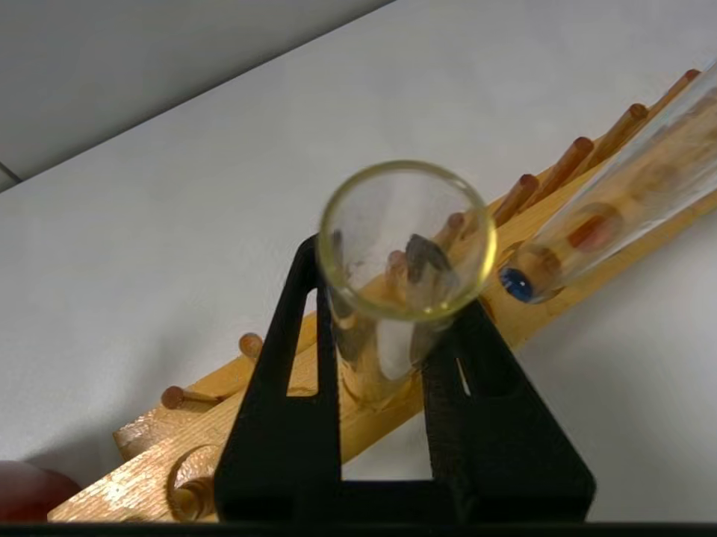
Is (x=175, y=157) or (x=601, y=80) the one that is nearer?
(x=175, y=157)

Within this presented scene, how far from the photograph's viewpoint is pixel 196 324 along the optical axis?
23.6 cm

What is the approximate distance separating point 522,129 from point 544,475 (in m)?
0.247

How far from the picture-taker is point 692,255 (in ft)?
0.848

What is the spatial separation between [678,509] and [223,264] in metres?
0.236

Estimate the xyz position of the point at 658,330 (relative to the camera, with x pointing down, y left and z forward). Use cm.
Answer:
(3.0, -14.6, 24.4)

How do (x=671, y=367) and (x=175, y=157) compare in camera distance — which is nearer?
(x=671, y=367)

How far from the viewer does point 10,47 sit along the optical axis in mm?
204

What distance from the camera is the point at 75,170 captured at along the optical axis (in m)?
0.264

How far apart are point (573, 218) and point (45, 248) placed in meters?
0.254

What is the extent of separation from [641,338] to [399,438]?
128mm

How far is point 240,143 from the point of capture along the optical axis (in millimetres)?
273

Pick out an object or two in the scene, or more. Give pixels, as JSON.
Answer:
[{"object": "yellow-pigment tube", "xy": [405, 246]}]

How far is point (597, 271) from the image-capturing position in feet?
0.544

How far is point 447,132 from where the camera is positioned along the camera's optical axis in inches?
10.97

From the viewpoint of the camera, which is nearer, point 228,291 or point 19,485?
point 19,485

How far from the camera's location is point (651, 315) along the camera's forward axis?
246mm

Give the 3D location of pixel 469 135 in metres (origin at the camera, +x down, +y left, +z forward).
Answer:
(-0.076, -0.063, 0.278)
